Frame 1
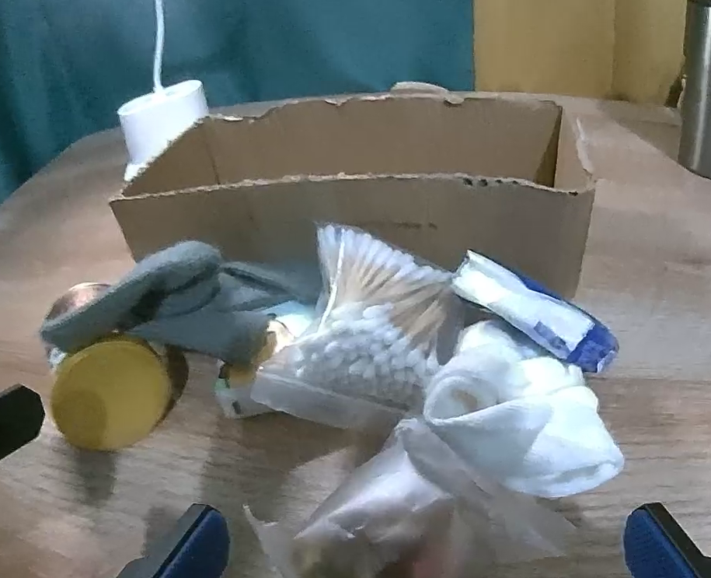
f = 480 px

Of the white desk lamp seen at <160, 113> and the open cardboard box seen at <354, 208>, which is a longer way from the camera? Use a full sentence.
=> Looking at the white desk lamp seen at <160, 113> and the open cardboard box seen at <354, 208>, the one further back is the white desk lamp.
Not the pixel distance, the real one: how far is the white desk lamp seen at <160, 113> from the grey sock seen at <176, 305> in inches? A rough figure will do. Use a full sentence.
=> The segment joining the white desk lamp seen at <160, 113> and the grey sock seen at <176, 305> has a length of 14 in.
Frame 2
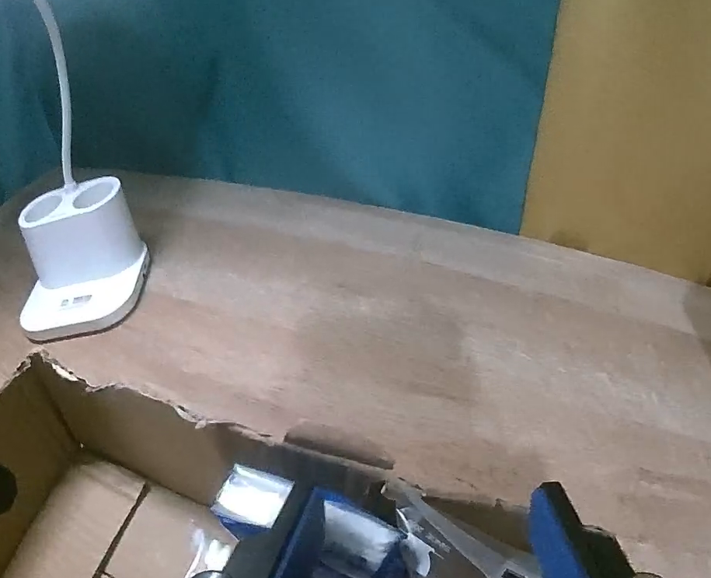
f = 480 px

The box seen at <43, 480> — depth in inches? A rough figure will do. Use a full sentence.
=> The photo places the box seen at <43, 480> at a depth of 8 in.
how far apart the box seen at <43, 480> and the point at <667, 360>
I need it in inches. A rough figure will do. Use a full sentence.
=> The estimated distance from the point at <667, 360> to the box seen at <43, 480> is 15 in.
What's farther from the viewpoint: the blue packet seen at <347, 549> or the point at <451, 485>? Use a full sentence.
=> Comparing the point at <451, 485> and the blue packet seen at <347, 549>, the more distant object is the point at <451, 485>.
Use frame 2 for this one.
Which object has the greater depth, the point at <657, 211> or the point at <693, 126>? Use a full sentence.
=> In terms of distance to the camera, between the point at <657, 211> and the point at <693, 126> the larger belongs to the point at <657, 211>.
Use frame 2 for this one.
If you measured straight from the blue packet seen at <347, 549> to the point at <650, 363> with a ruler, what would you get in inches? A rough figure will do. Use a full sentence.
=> The blue packet seen at <347, 549> and the point at <650, 363> sit about 9 in from each other.
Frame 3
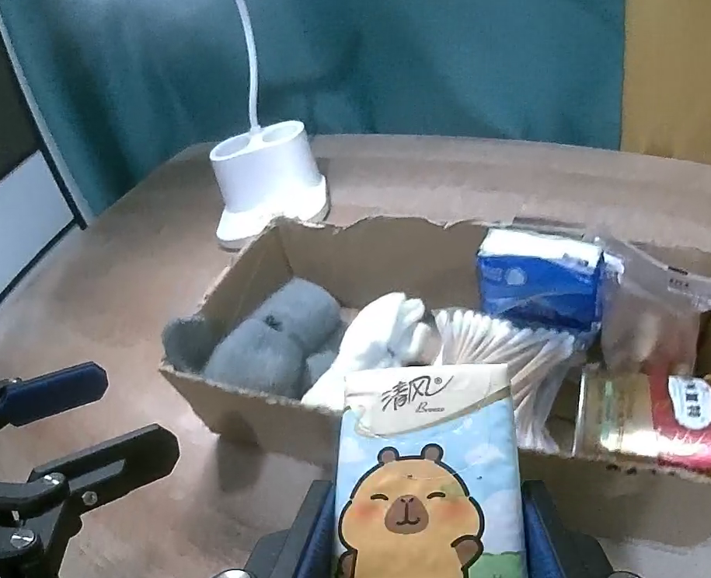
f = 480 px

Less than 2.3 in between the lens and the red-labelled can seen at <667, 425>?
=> no
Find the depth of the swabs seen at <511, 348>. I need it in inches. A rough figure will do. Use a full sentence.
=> From the lens, the swabs seen at <511, 348> are about 8 in away.
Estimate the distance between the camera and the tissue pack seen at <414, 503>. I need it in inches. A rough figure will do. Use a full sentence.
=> The camera depth at the tissue pack seen at <414, 503> is 4 in.
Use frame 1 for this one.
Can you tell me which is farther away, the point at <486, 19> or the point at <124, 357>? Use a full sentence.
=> Comparing how far the point at <486, 19> and the point at <124, 357> are from the camera, the farther is the point at <486, 19>.
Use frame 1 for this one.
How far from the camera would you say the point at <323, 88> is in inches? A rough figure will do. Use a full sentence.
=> The distance between the camera and the point at <323, 88> comes out to 24 in.
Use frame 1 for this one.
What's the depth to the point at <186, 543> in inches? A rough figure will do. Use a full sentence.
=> Measured from the camera, the point at <186, 543> is 3 in away.
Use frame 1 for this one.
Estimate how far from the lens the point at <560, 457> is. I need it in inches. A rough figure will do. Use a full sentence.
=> The point at <560, 457> lies at roughly 5 in from the camera.
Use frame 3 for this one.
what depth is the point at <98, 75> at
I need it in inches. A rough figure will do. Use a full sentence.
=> Measured from the camera, the point at <98, 75> is 23 in away.
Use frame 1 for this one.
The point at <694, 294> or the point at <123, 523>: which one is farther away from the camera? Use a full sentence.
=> Between the point at <694, 294> and the point at <123, 523>, the more distant from the lens is the point at <694, 294>.
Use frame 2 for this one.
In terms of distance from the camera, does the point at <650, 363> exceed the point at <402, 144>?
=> no
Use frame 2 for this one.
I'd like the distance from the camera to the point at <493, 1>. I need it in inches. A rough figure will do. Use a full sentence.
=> The camera is separated from the point at <493, 1> by 10 in.
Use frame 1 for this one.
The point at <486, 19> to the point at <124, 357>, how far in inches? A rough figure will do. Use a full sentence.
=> Taking depth into account, the point at <486, 19> and the point at <124, 357> are 21 in apart.
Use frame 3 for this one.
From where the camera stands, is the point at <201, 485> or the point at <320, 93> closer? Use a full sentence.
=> The point at <201, 485> and the point at <320, 93> differ in depth, and the closer of them is the point at <201, 485>.
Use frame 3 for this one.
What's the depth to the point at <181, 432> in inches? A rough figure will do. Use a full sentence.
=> The z-distance from the camera to the point at <181, 432> is 11 in.
